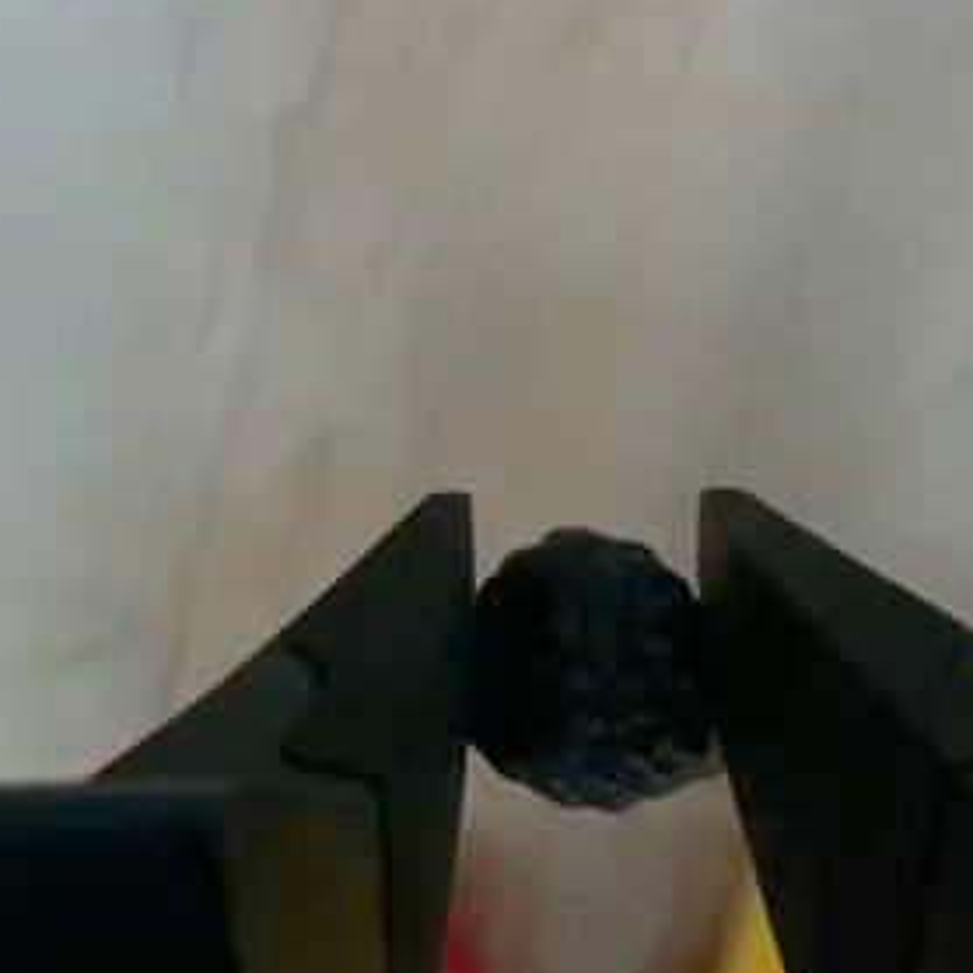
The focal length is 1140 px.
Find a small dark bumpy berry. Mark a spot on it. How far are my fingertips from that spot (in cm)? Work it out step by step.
Where the fingertips would meet: pixel (607, 557), depth ≈ 10.9 cm
Small dark bumpy berry: pixel (593, 663), depth ≈ 9.6 cm
Ahead = object depth - fingertip depth = 9.6 - 10.9 = -1.3 cm
Right of the fingertips ≈ -0.2 cm
Down from the fingertips ≈ 0.7 cm
Total distance = sqrt(ahead^2 + right^2 + down^2) = sqrt((-1.3)^2 + (-0.2)^2 + 0.7^2) = 1.5 cm
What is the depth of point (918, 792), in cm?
6.2
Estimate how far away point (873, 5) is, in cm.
14.2
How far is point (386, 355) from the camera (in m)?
0.140
